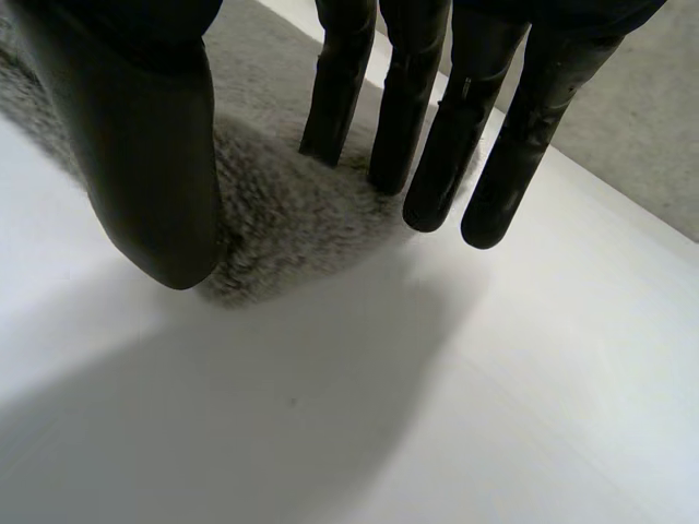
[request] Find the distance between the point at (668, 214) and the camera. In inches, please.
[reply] Estimated at 21.9 inches.
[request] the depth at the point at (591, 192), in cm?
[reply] 50.1 centimeters.
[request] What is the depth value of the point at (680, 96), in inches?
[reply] I'd estimate 20.3 inches.
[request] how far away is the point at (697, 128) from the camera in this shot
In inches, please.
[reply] Around 20.3 inches.
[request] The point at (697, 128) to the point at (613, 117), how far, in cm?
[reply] Estimated: 9.0 centimeters.
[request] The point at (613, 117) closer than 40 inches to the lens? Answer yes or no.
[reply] yes
